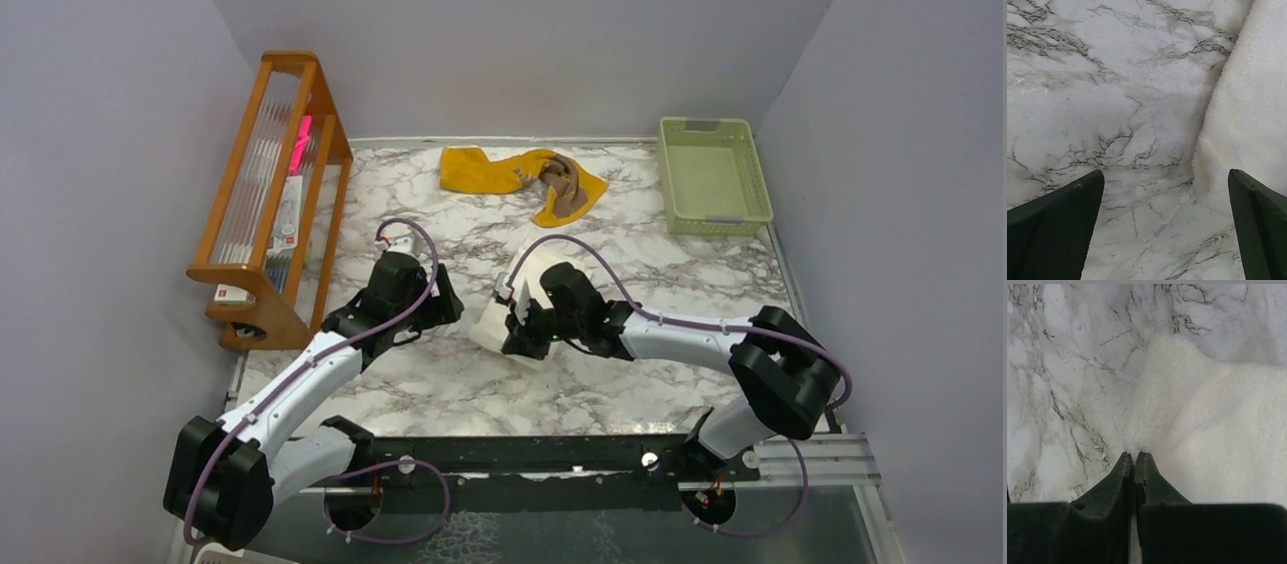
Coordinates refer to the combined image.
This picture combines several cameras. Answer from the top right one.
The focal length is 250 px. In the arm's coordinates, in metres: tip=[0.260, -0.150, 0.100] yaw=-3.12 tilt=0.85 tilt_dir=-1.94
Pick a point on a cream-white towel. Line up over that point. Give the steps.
Cream-white towel: pixel (1278, 99)
Going straight down, the gripper lands at: (1129, 153)
Error right in the image ≈ 0.159 m
Error up in the image ≈ 0.053 m
Image right, in the arm's axes = (cos(yaw), sin(yaw)) = (cos(-3.12), sin(-3.12)) = (-1.000, -0.022)
Image up, in the arm's axes = (-sin(yaw), cos(yaw)) = (0.022, -1.000)
Move = error right × image right + error up × image up = 0.159 × (-1.000, -0.022) + 0.053 × (0.022, -1.000) = (-0.158, -0.056) m
New position = tip + move = (0.260, -0.150) + (-0.158, -0.056) = (0.102, -0.206) m
Length of the move = √((-0.158)² + (-0.056)²) = 0.168 m
Lined up before the move (within 0.02 m)? 0.168 ≥ 0.02, so no
